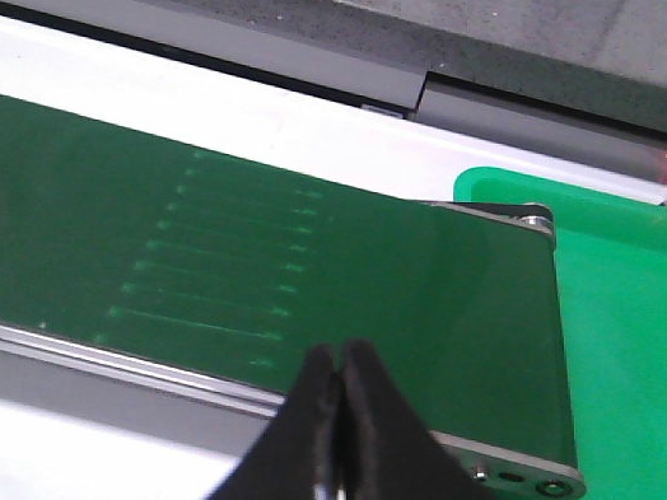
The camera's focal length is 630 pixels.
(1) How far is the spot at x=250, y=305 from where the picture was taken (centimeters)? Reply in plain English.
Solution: The z-distance from the camera to the spot at x=250, y=305 is 30.7 cm.
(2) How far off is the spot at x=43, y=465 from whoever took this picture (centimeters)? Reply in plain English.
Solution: Along the camera's viewing axis, the spot at x=43, y=465 is 30.4 cm out.
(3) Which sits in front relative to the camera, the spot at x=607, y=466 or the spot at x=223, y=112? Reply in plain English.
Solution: Weighing the spot at x=607, y=466 against the spot at x=223, y=112 for camera distance, the nearer is the spot at x=607, y=466.
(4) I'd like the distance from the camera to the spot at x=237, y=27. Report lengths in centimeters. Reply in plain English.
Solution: As far as I can tell, the spot at x=237, y=27 is 51.8 cm from the camera.
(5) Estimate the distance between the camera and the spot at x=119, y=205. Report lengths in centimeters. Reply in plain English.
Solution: From where the picture was taken, the spot at x=119, y=205 is about 33.3 cm away.
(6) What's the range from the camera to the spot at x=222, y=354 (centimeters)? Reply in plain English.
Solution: As far as I can tell, the spot at x=222, y=354 is 28.6 cm from the camera.
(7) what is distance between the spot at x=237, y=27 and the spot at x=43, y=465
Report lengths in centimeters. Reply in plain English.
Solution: The spot at x=237, y=27 and the spot at x=43, y=465 are 36.3 cm apart.
